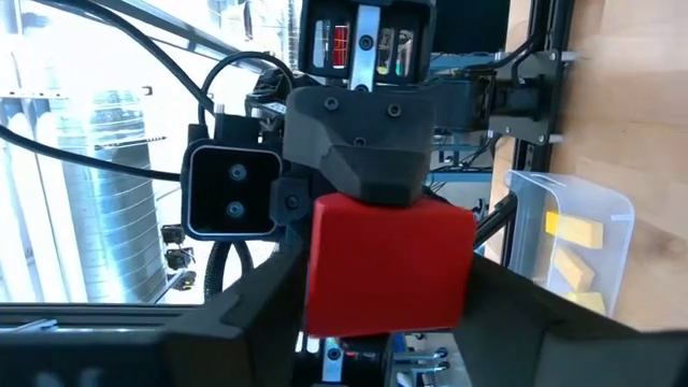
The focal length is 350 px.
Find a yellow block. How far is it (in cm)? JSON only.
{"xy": [576, 272], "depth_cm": 39.8}
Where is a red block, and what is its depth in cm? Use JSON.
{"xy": [390, 253], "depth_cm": 8.2}
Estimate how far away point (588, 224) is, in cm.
36.3
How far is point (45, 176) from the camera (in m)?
1.996
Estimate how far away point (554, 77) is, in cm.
44.8
